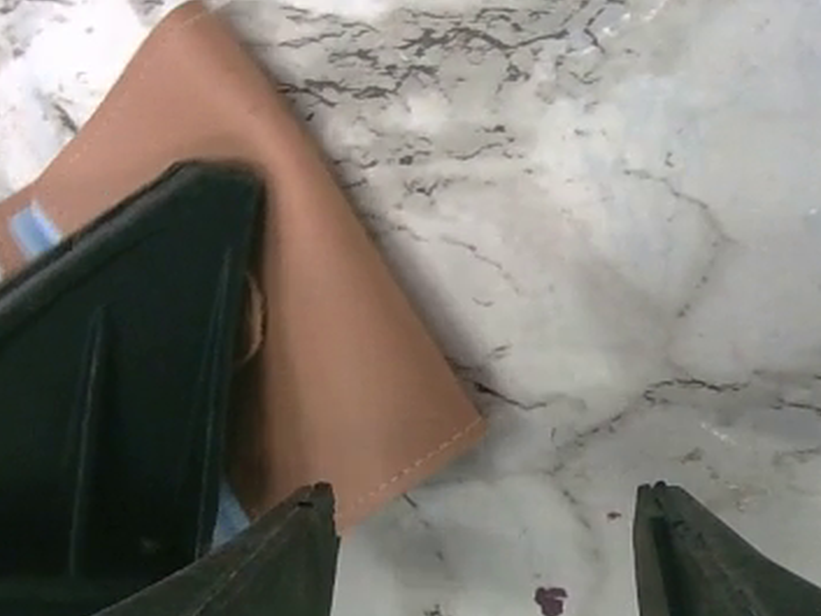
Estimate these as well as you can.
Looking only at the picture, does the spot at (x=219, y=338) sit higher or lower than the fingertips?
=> Higher.
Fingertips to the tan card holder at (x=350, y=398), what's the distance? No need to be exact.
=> 54 millimeters.
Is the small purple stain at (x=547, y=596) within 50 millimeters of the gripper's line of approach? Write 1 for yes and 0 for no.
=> 0
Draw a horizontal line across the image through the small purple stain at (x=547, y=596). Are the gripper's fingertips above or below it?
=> Above.
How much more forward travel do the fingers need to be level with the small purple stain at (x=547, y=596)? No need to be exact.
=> 17 millimeters.
